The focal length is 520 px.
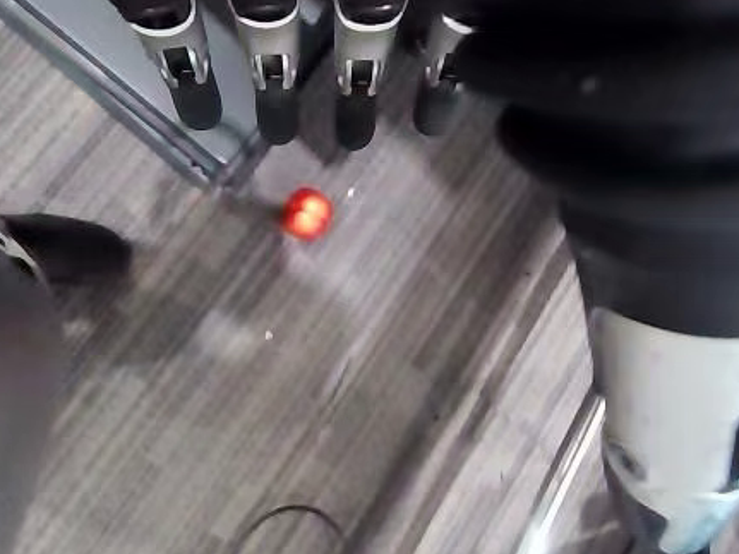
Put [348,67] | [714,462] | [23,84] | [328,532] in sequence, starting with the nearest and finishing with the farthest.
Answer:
[714,462] → [348,67] → [23,84] → [328,532]

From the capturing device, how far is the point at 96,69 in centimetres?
43.1

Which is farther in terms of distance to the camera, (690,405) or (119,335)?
(119,335)

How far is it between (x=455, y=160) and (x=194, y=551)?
58.3cm

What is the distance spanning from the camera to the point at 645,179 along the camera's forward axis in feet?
0.217

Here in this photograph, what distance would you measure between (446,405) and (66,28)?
2.010ft

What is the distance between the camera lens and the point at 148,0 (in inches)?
4.06

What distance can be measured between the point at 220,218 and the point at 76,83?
0.204 metres

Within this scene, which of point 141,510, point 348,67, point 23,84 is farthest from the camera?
point 141,510

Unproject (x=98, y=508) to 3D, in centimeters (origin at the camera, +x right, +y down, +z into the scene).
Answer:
(-29.9, 25.5, 56.5)

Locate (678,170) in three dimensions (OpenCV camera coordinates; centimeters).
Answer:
(3.6, -1.3, 6.4)

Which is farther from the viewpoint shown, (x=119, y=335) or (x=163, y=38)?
(x=119, y=335)

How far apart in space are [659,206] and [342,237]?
593mm

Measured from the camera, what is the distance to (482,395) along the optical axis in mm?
746

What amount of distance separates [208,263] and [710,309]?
22.34 inches

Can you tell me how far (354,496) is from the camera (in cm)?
68.4

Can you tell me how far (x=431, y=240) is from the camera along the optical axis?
698mm

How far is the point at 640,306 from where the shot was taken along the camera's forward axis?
0.082 m

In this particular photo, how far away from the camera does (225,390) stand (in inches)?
24.10

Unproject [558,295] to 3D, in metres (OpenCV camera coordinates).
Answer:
(0.273, 0.027, 0.779)

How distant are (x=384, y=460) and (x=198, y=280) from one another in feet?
1.117

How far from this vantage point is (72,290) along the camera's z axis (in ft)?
1.774

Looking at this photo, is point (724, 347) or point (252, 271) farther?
point (252, 271)
